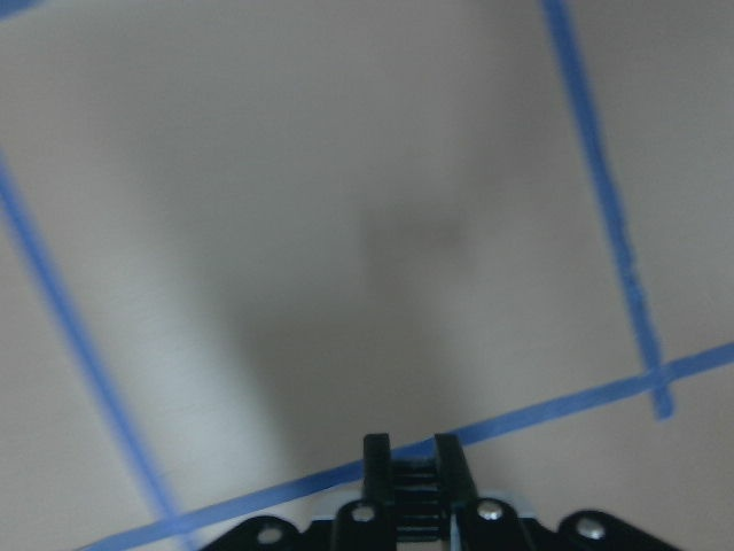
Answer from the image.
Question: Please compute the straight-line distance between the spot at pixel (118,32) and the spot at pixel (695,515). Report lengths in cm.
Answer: 37.5 cm

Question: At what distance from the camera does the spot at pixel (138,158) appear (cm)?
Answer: Around 24.5 cm.

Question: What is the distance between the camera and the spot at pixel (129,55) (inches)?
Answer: 9.2 in, roughly.

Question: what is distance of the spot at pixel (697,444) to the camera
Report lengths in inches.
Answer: The depth is 10.9 in.

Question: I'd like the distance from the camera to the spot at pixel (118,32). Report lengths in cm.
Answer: The spot at pixel (118,32) sits about 23.2 cm away.

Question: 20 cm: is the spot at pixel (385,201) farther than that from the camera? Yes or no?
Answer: yes

